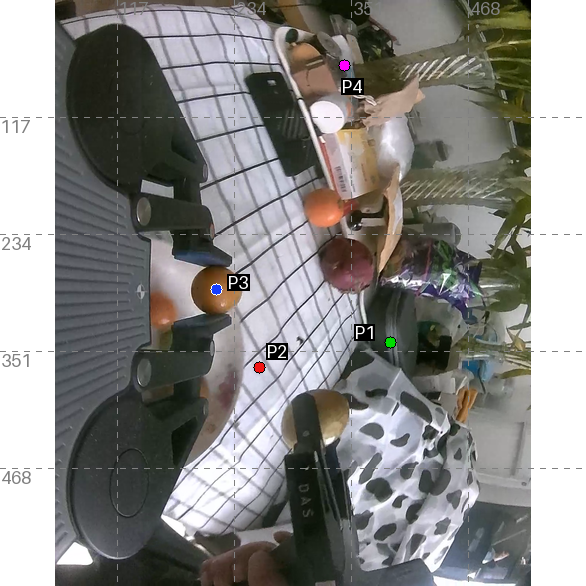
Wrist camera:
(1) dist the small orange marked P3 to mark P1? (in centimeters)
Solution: 40.4cm.
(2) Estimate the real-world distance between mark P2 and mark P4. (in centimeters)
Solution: 49.4cm.
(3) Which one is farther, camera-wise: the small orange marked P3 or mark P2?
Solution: Mark P2.
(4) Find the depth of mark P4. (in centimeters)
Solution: 34.1cm.
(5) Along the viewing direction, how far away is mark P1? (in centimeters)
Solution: 45.8cm.
